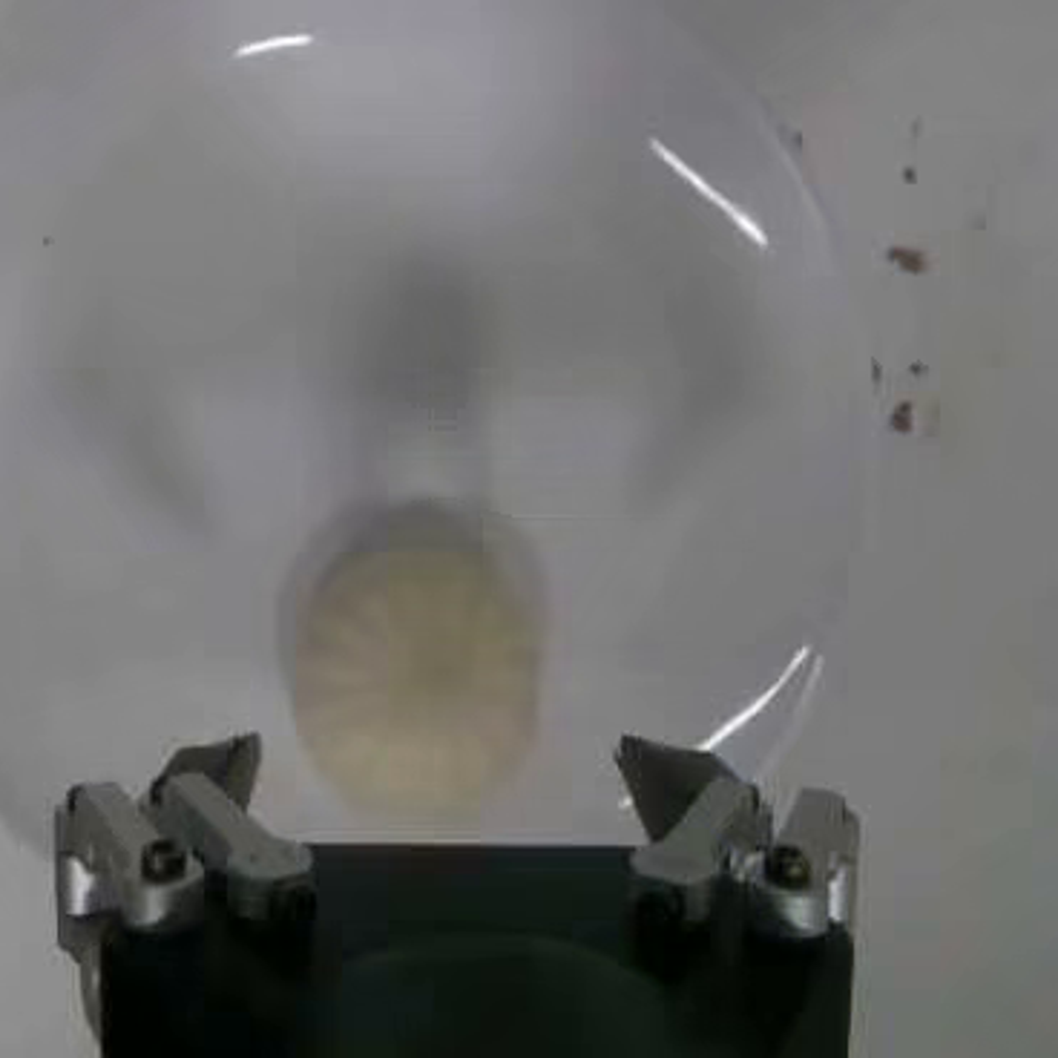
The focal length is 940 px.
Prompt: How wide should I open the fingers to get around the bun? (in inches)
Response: Best guess: 3.1 inches.

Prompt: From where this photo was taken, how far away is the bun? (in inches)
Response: Roughly 11.9 inches.

